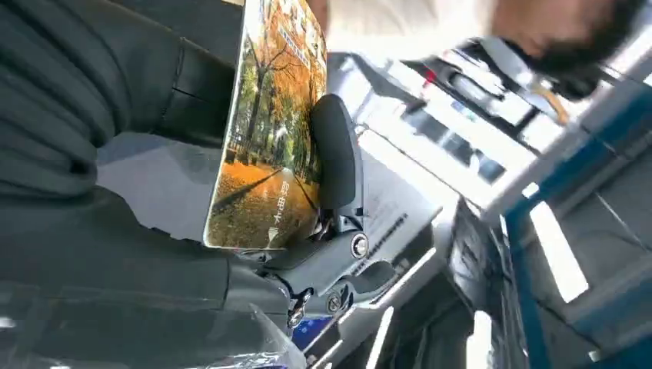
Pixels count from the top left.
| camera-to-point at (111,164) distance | 1.64m |
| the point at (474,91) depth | 1.76m |
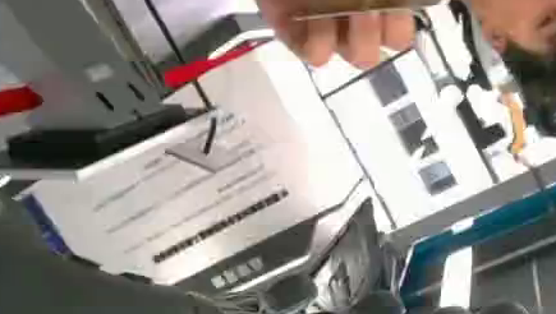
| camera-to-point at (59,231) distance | 5.99m |
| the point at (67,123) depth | 1.20m |
